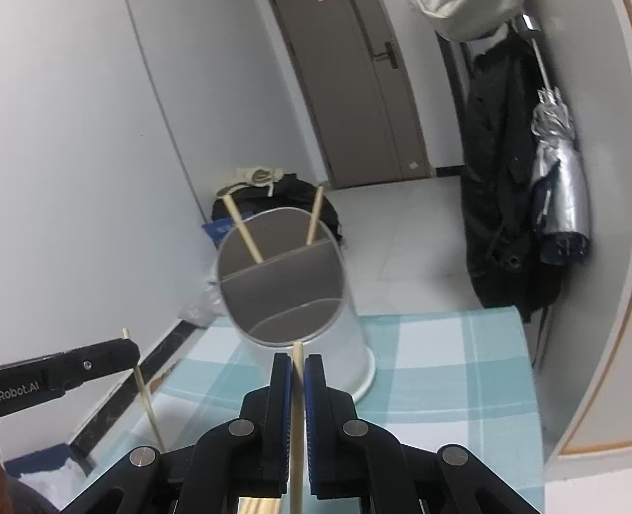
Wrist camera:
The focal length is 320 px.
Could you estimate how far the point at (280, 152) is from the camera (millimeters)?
About 2164 mm.

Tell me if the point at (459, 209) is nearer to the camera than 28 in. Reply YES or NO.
NO

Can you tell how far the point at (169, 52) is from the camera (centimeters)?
Estimated at 123.6 cm.

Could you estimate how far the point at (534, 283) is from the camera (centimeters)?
The point at (534, 283) sits about 40.8 cm away.

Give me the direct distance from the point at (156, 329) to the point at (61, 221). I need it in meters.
About 0.569 m apart.

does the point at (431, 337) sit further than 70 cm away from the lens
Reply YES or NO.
NO

